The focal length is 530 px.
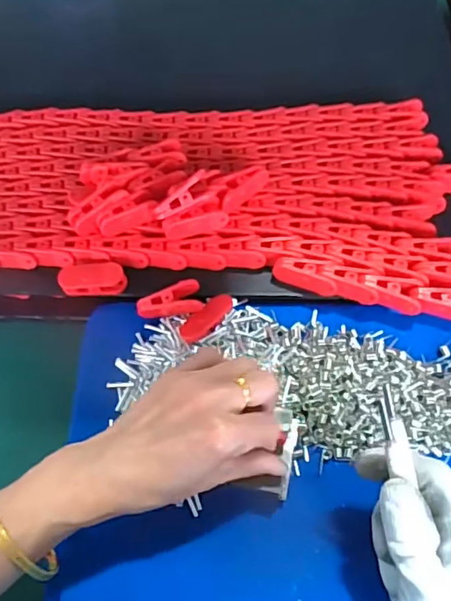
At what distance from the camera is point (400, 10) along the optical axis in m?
0.584

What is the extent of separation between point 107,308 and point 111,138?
15.9 cm

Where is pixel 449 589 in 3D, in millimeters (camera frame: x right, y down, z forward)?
(110, 142, 259)

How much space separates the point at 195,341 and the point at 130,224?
10.5cm

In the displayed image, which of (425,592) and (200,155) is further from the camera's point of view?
(200,155)

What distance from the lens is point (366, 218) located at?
16.52 inches

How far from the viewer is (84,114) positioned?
482 millimetres

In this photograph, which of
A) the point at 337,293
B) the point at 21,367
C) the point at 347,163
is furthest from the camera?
the point at 21,367

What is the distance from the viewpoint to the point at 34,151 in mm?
459

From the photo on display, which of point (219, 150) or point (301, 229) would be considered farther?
point (219, 150)

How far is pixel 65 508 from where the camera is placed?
10.62 inches

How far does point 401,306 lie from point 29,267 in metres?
0.285

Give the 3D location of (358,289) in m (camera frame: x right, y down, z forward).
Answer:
(0.097, -0.008, 0.388)

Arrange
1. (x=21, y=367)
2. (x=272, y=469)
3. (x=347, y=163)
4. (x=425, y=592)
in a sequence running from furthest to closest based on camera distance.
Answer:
1. (x=21, y=367)
2. (x=347, y=163)
3. (x=272, y=469)
4. (x=425, y=592)

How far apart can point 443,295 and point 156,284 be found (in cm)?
21.2

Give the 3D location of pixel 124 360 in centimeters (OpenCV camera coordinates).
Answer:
(-7.5, 4.5, 38.8)

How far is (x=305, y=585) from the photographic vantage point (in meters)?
0.316

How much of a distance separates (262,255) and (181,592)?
9.41 inches

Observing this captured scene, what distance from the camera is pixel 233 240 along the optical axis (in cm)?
40.7

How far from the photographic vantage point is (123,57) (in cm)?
58.6

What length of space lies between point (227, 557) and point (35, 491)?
0.133 meters

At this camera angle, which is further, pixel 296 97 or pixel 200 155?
pixel 296 97

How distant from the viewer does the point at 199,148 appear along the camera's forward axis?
0.456 meters
